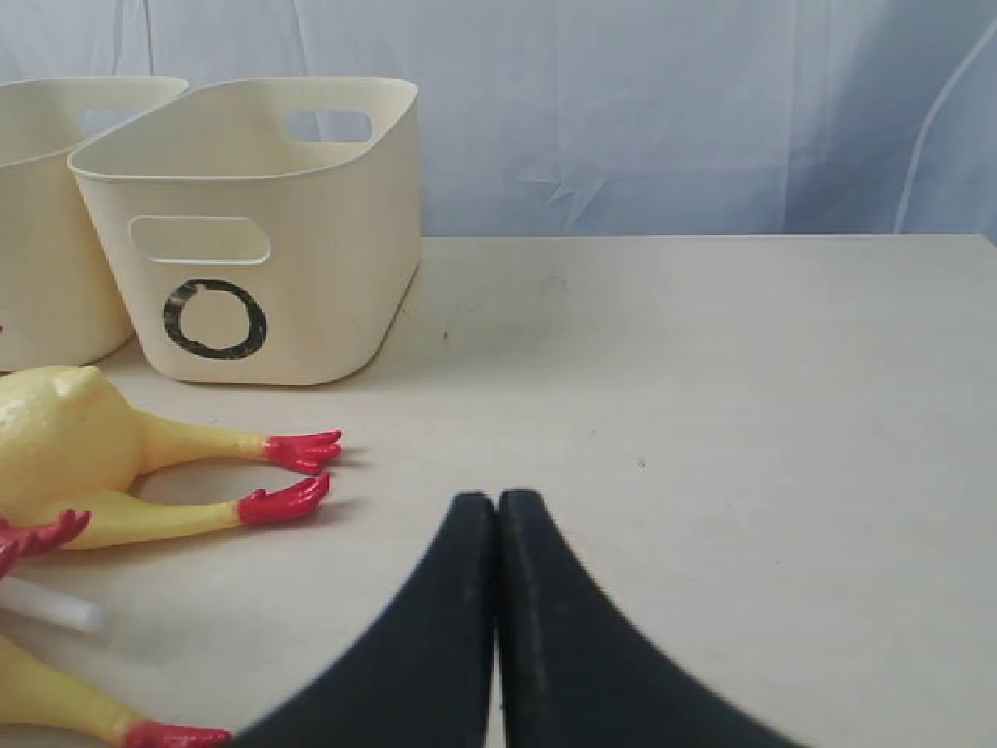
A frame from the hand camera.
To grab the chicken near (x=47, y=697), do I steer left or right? left
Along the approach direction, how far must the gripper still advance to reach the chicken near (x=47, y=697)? 4.8 in
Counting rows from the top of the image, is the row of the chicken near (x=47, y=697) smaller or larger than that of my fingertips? larger
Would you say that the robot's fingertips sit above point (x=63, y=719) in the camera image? yes
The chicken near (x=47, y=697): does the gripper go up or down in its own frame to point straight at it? down
